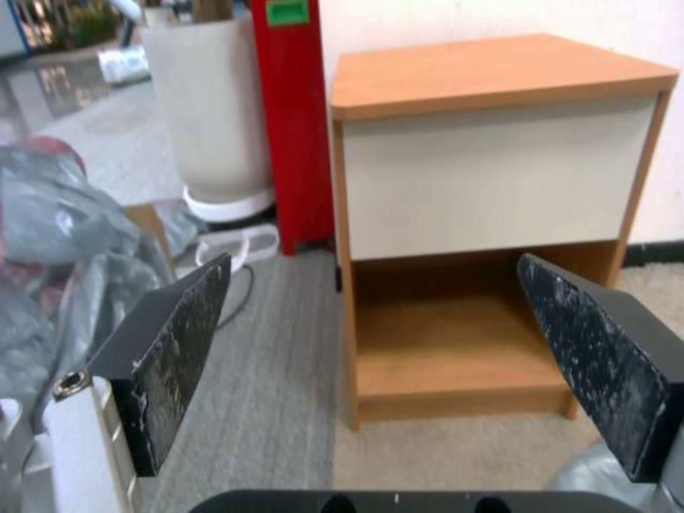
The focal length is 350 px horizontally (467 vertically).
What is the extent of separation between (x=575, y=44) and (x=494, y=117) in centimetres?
26.2

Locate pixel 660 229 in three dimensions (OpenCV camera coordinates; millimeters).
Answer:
(780, -49, 842)

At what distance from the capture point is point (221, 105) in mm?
962

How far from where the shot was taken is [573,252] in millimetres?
570

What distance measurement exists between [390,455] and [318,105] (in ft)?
2.082

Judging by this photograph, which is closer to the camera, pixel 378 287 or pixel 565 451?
pixel 565 451

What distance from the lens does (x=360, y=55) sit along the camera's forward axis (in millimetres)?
638

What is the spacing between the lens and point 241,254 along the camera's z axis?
1052 millimetres

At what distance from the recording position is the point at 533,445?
577 millimetres

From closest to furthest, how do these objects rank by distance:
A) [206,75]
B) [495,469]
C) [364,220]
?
1. [364,220]
2. [495,469]
3. [206,75]

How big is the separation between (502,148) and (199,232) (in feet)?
3.194

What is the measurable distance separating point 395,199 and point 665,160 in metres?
0.746

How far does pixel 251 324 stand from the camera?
0.849m

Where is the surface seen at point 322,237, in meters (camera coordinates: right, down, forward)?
(-0.059, -0.041, 1.051)

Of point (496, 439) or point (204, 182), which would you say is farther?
point (204, 182)

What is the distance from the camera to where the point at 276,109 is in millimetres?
884

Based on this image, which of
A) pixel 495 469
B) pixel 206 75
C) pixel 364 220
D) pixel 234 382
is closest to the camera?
pixel 364 220

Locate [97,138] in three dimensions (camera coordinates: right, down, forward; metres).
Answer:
(-1.538, -0.554, 2.175)

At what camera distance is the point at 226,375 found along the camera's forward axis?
741 mm

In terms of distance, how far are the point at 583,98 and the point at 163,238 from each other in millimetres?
873

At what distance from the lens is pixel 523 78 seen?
0.407 m

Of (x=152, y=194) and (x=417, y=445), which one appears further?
(x=152, y=194)

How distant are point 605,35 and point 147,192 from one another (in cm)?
160.8
